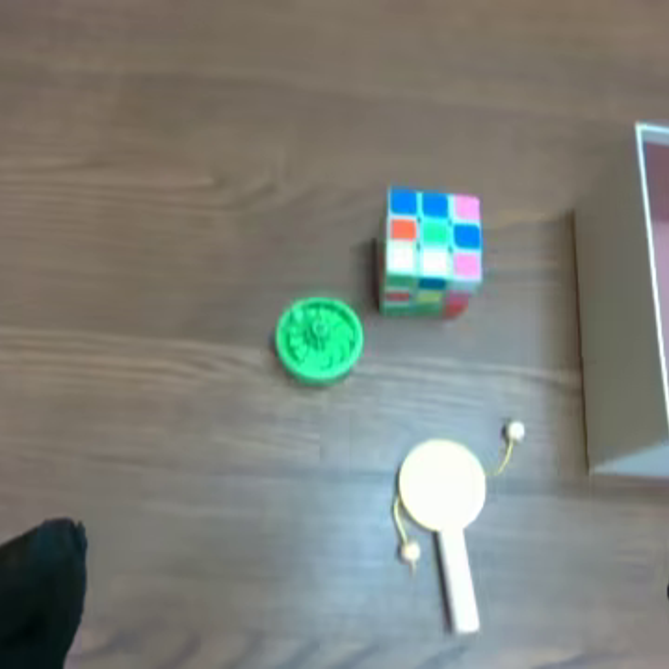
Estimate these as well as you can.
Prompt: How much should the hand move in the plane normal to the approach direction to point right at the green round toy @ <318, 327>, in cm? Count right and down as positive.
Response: [-3.7, 8.0]

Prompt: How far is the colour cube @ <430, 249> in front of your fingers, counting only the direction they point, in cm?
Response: 26.4

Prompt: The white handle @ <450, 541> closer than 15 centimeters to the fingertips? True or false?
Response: false

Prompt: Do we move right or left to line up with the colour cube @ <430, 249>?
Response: right

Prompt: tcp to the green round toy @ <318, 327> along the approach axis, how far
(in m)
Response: 0.251

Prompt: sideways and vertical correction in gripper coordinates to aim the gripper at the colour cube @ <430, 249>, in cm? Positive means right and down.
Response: [2.8, 3.6]

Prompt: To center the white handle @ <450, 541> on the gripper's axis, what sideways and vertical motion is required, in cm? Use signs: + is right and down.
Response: [3.8, 17.7]

